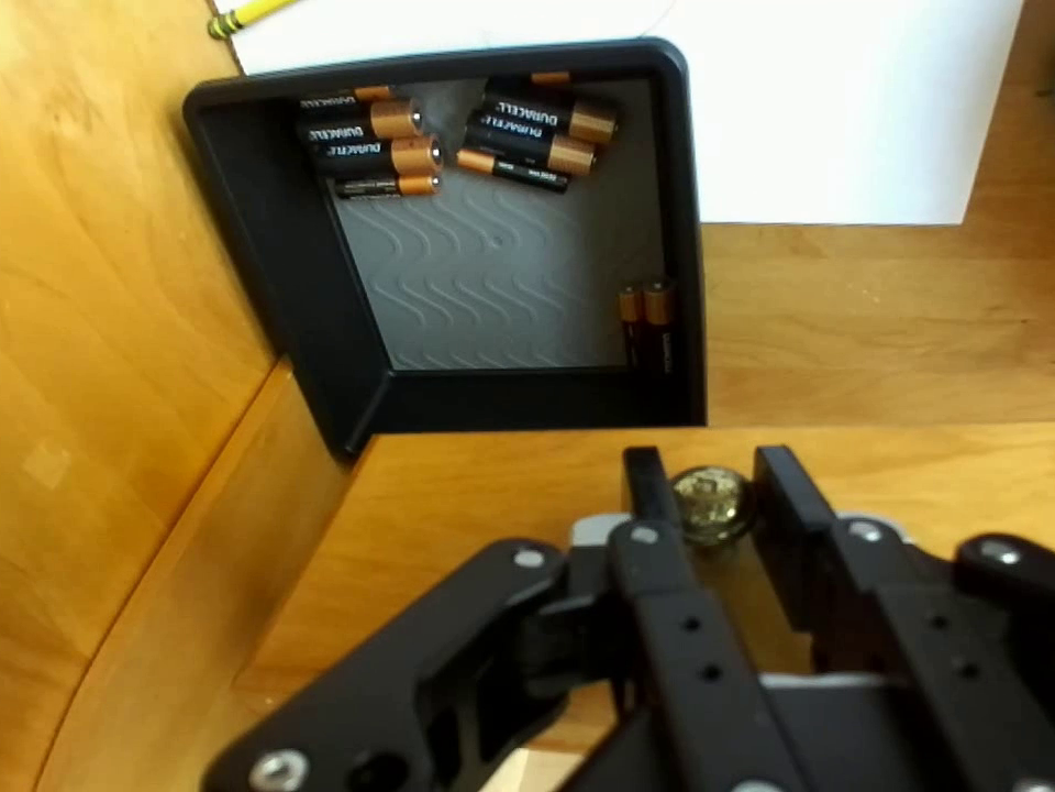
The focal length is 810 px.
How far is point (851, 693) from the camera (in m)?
0.095
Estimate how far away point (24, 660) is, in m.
0.238
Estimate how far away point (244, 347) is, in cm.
32.8
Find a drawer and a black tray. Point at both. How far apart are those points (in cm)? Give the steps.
Drawer: pixel (1013, 474), depth ≈ 17.4 cm
Black tray: pixel (509, 320), depth ≈ 36.2 cm
Gap across the image ≈ 13.3 cm
Depth gap = 36.2 - 17.4 = 18.8 cm
Straight-line distance = sqrt(gap across the image^2 + depth gap^2) = sqrt(13.3^2 + 18.8^2) = 23.0 cm
